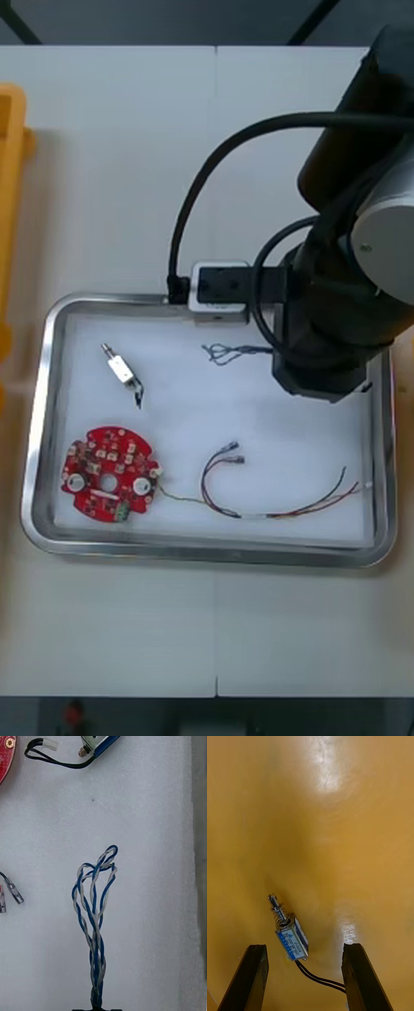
Prompt: camera to pixel x=119, y=895 distance pls
Response: About 19 cm.

Prompt: How far from pixel x=52, y=755 is pixel x=158, y=752?
Response: Roughly 8 cm in a straight line.

Prompt: Pixel x=201, y=972 and pixel x=199, y=850: distance?
Response: About 10 cm apart.

